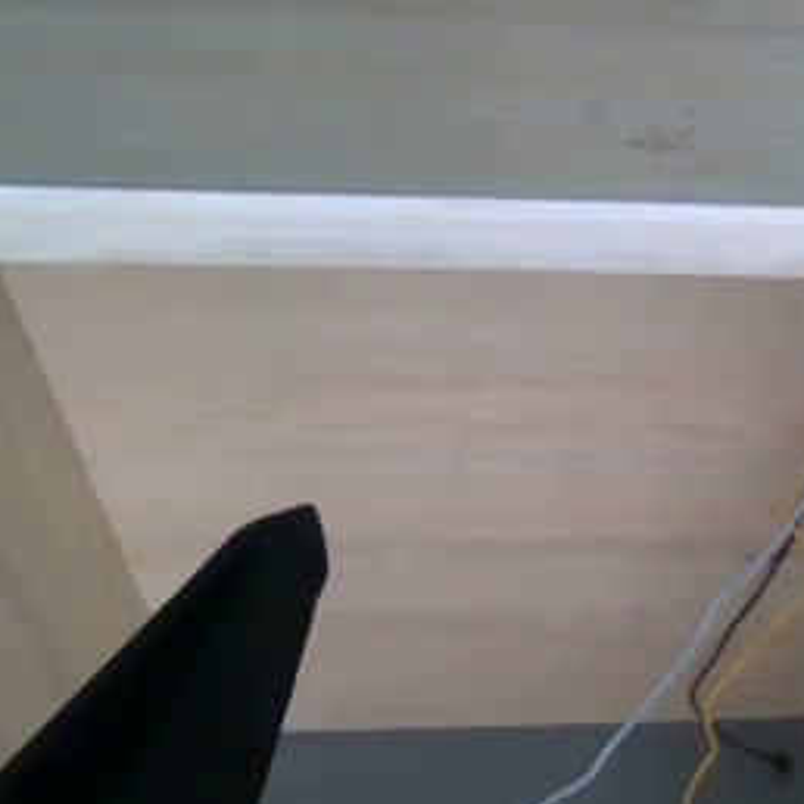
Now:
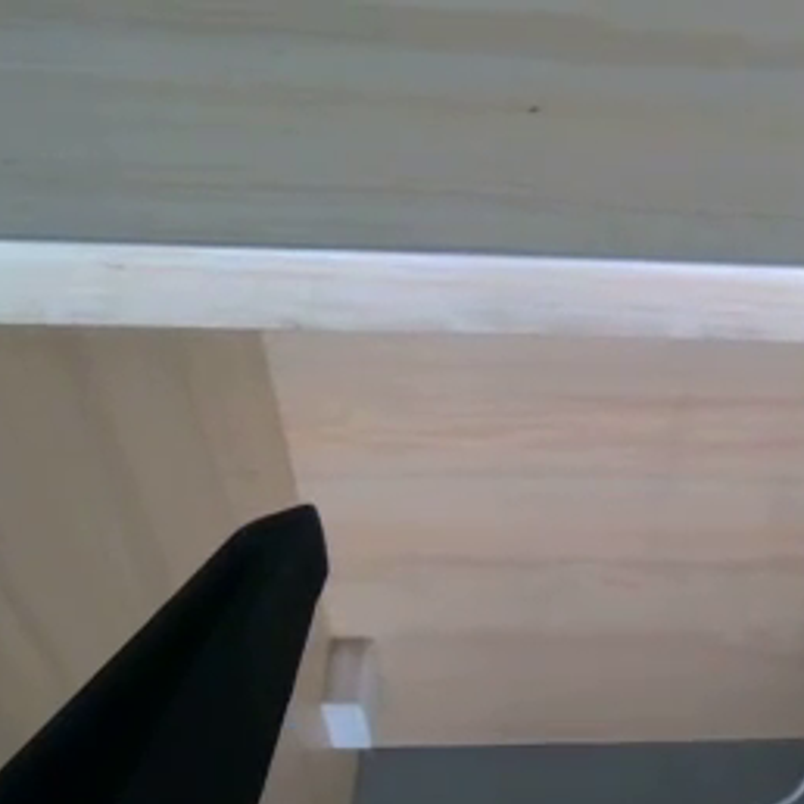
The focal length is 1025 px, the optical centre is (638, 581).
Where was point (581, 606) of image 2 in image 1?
[397, 587]
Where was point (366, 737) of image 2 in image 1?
hidden
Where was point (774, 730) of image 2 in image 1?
[619, 714]
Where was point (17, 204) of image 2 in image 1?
out of view
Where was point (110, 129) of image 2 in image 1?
out of view
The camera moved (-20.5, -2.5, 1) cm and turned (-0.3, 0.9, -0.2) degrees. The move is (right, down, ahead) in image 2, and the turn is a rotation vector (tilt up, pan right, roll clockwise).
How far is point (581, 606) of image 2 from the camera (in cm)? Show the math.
Match in image 1: (397, 587)
Lens distortion: small
Without the rotation = (397, 587) rotated by (0.3, -0.9, 0.2) degrees = (380, 581)
Parallax in x = 380 - 581 = -201 px
Pixels from centre = 380 - 638 = -258 px
Depth = (focal length × move right - pixels from centre × move ahead) / parallax = (1025 × (-20.5) - (-258) × 1) / (-201) = (-21012.5 - (-258)) / (-201) = -20754.5 / (-201) = 103.3 cm
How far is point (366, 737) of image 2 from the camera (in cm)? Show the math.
Match in image 1: hidden, so can't triangulate
Depth ≈ 102.3 cm
